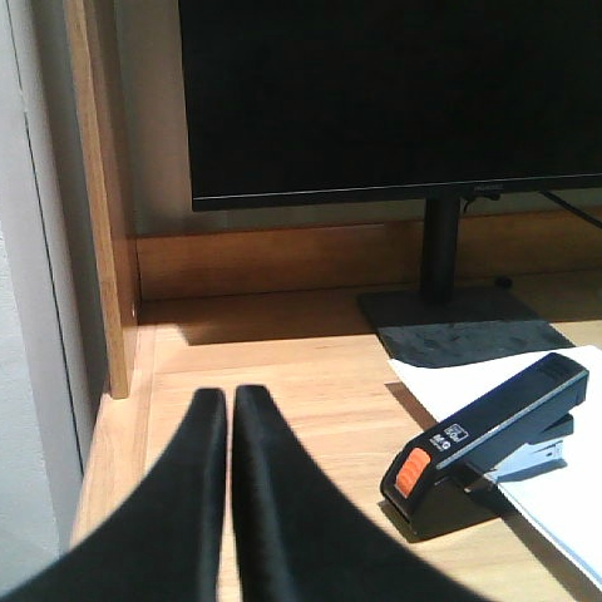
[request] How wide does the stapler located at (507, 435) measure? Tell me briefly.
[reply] Somewhere near 2.1 in.
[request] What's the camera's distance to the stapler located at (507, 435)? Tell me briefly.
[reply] Roughly 14.7 in.
